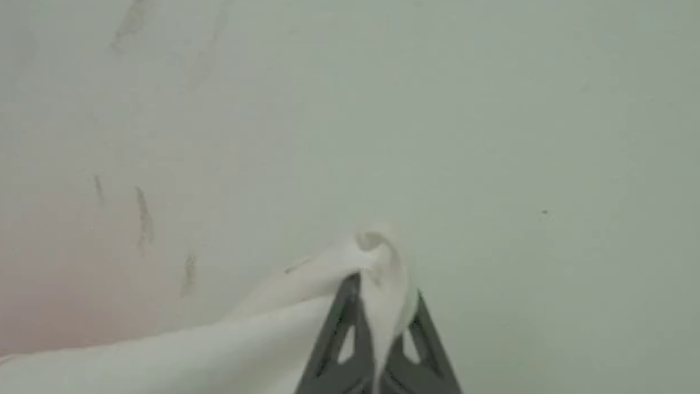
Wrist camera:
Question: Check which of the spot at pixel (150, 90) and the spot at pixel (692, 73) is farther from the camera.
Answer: Of the spot at pixel (150, 90) and the spot at pixel (692, 73), the camera is farther from the spot at pixel (150, 90).

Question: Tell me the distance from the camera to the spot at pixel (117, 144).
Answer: The spot at pixel (117, 144) lies at roughly 153 millimetres from the camera.

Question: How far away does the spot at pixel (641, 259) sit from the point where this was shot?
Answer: In camera coordinates, the spot at pixel (641, 259) has a depth of 135 millimetres.

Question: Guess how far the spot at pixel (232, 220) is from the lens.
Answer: From the lens, the spot at pixel (232, 220) is about 155 millimetres away.

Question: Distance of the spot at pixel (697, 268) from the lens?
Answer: The camera's distance to the spot at pixel (697, 268) comes out to 133 millimetres.

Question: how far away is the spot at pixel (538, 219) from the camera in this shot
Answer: The spot at pixel (538, 219) sits 136 millimetres from the camera.

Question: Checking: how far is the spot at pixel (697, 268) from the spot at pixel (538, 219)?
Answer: distance from the spot at pixel (697, 268) to the spot at pixel (538, 219) is roughly 41 millimetres

